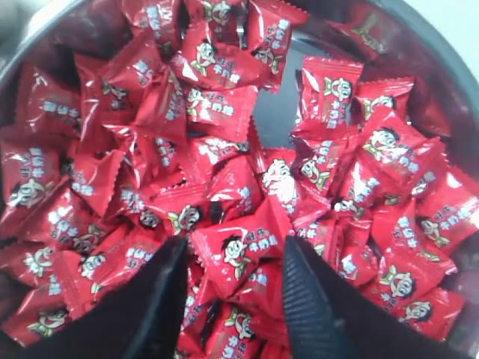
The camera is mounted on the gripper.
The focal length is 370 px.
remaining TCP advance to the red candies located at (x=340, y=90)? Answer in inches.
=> Approximately 2.9 in.
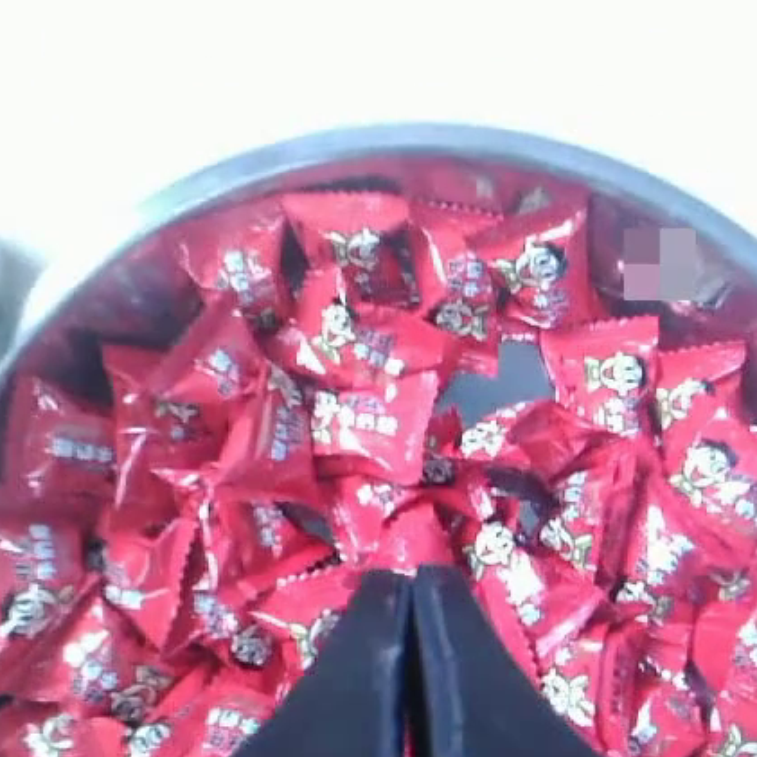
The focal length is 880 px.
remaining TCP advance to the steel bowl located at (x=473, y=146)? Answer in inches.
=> Approximately 4.5 in.
